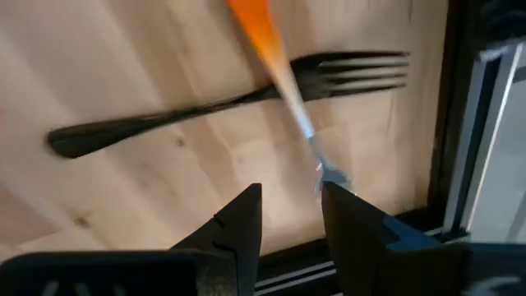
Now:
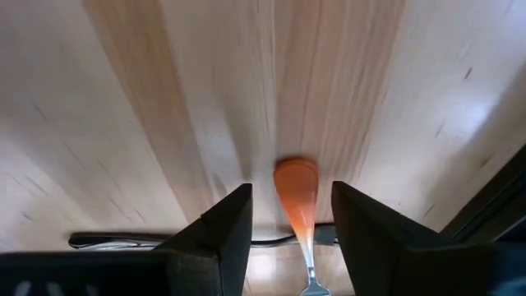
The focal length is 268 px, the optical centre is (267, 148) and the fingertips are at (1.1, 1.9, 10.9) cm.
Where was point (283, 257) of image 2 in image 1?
[281, 140]
